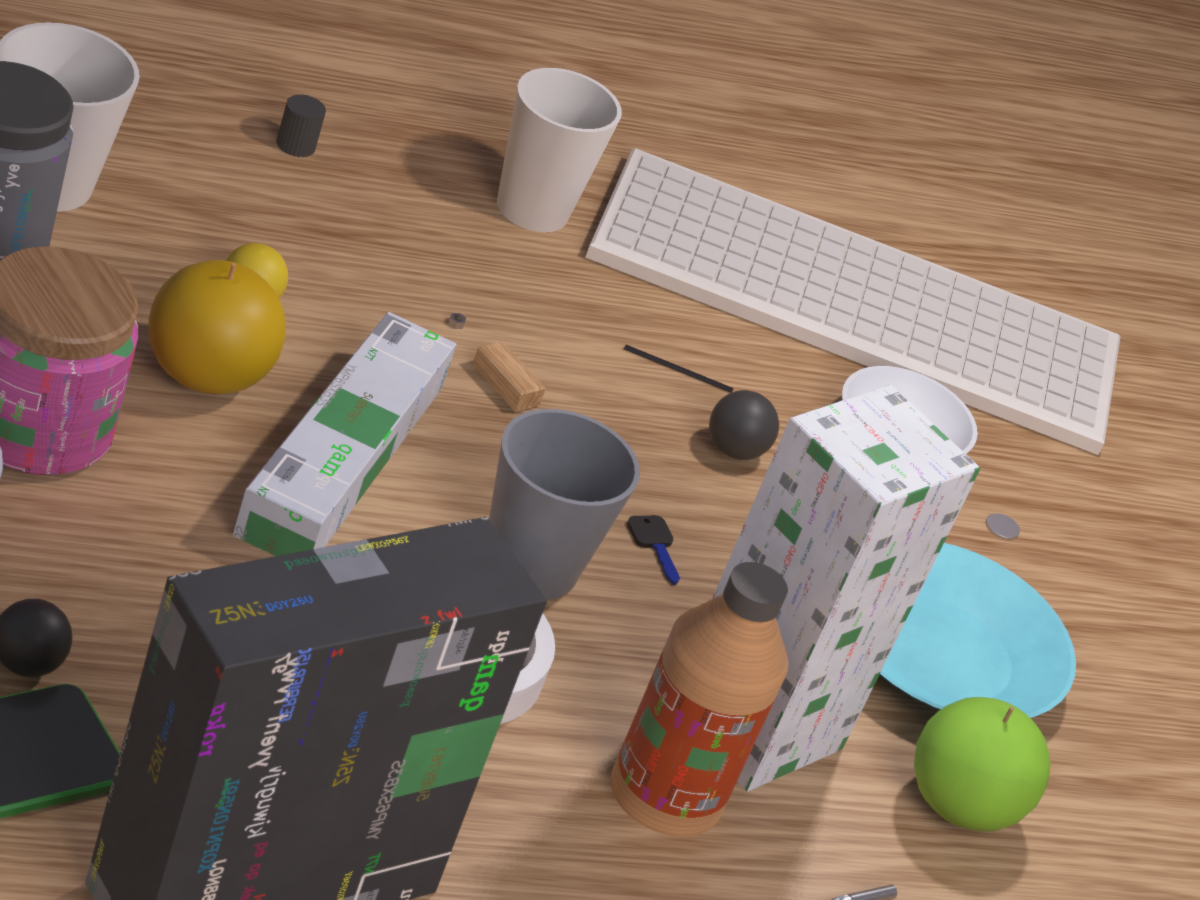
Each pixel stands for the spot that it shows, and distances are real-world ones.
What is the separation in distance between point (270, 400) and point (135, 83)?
21.4 centimetres

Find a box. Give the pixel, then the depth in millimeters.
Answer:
(344, 439), 1641 millimeters

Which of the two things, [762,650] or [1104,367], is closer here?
[762,650]

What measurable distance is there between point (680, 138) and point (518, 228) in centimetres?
19.3

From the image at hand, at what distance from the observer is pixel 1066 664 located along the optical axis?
1.70 m

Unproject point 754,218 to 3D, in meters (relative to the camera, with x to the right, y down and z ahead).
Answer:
(0.104, -0.156, 1.970)

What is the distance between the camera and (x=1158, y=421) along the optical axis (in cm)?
195.7

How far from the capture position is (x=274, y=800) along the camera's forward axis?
132.4cm

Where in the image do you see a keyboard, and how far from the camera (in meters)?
(858, 298), 1.933 meters

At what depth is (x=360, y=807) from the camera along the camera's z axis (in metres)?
1.36

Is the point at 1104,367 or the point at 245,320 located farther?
the point at 1104,367

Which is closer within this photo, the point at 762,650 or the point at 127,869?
the point at 127,869

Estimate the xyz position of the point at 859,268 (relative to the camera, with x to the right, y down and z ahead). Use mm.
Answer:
(174, -122, 1964)

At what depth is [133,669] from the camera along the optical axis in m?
1.51

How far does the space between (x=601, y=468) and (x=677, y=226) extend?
0.33 metres

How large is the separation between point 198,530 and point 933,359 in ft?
1.79

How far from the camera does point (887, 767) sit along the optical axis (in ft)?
5.32

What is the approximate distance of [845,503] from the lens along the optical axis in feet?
4.79

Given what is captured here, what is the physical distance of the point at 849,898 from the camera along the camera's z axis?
1.52m
